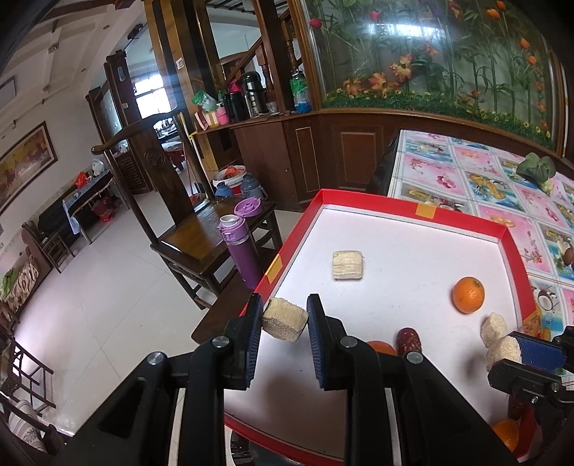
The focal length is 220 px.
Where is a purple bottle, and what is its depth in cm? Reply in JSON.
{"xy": [234, 228], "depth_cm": 45.8}
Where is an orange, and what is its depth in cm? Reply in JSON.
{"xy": [469, 290], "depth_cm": 13.1}
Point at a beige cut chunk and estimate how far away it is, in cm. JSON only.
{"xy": [283, 319], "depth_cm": 11.0}
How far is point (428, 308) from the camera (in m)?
0.155
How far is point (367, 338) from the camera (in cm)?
14.9
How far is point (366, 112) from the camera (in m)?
1.080
